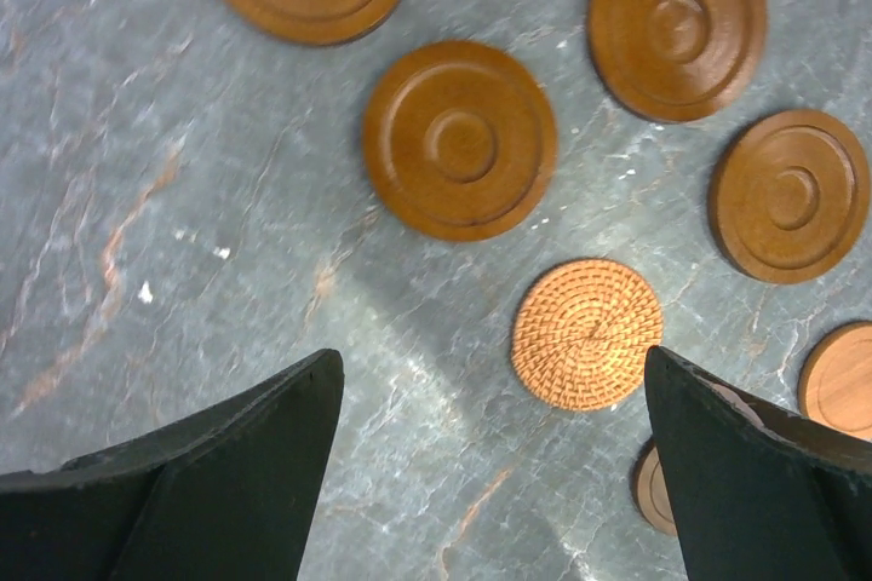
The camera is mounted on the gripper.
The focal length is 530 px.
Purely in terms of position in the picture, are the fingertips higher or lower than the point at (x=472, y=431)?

higher

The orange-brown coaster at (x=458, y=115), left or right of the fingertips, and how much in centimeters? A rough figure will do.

left by 2cm

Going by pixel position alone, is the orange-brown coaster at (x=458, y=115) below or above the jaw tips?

above

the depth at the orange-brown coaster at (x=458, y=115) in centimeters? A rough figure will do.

~29cm

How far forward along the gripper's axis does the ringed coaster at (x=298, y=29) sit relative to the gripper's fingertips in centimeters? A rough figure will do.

~19cm

